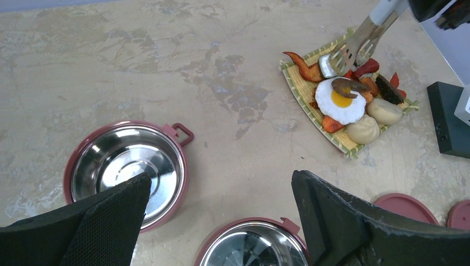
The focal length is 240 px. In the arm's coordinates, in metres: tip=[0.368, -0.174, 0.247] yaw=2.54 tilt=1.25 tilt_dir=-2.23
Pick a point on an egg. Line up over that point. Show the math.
Egg: at (345, 109)
Where the gripper would land: (206, 211)
Gap right in the picture ≈ 0.228 m
Gap up in the picture ≈ 0.168 m
Picture right, in the arm's axes = (cos(yaw), sin(yaw)) = (cos(2.54), sin(2.54)) = (-0.824, 0.566)
Picture up, in the arm's axes = (-sin(yaw), cos(yaw)) = (-0.566, -0.824)
Move = gap right × picture right + gap up × picture up = 0.228 × (-0.824, 0.566) + 0.168 × (-0.566, -0.824) = (-0.283, -0.009) m
Goal = tip + move = (0.368, -0.174) + (-0.283, -0.009) = (0.085, -0.183) m
Length of the move = √((-0.283)² + (-0.009)²) = 0.283 m
Lined up before moving (within 0.02 m)? 0.283 ≥ 0.02, so no
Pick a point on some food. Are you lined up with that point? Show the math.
Food: at (363, 131)
Where the gripper would land: (206, 211)
Gap right in the picture ≈ 0.261 m
Gap up in the picture ≈ 0.132 m
Picture right, in the arm's axes = (cos(yaw), sin(yaw)) = (cos(2.54), sin(2.54)) = (-0.824, 0.566)
Picture up, in the arm's axes = (-sin(yaw), cos(yaw)) = (-0.566, -0.824)
Move = gap right × picture right + gap up × picture up = 0.261 × (-0.824, 0.566) + 0.132 × (-0.566, -0.824) = (-0.290, 0.039) m
Goal = tip + move = (0.368, -0.174) + (-0.290, 0.039) = (0.078, -0.135) m
Length of the move = √((-0.290)² + 0.039²) = 0.293 m
Lined up (within 0.02 m)? 0.293 ≥ 0.02, so no
